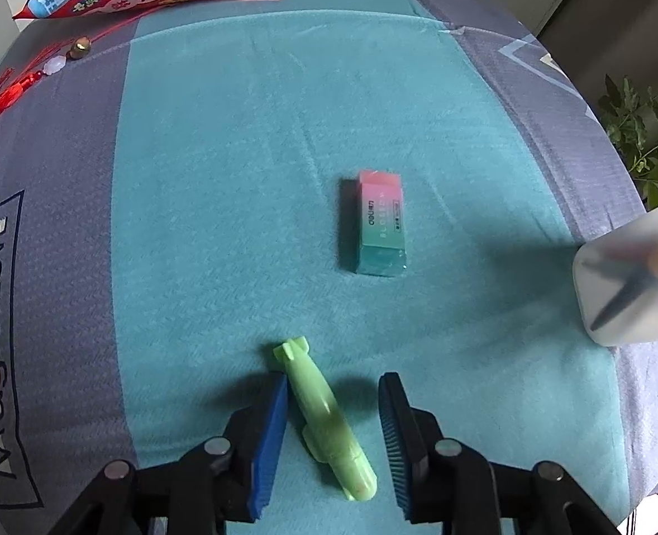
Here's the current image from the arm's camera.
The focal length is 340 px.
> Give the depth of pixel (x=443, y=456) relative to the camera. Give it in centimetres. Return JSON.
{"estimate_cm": 7.1}
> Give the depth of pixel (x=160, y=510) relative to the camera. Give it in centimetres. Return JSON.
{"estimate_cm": 6.1}
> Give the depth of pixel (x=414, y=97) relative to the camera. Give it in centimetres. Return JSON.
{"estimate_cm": 19.1}
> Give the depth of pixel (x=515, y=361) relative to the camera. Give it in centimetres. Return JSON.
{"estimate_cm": 14.0}
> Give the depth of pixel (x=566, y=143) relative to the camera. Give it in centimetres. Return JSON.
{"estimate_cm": 21.0}
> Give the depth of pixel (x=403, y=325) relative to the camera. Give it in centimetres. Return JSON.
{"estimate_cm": 13.9}
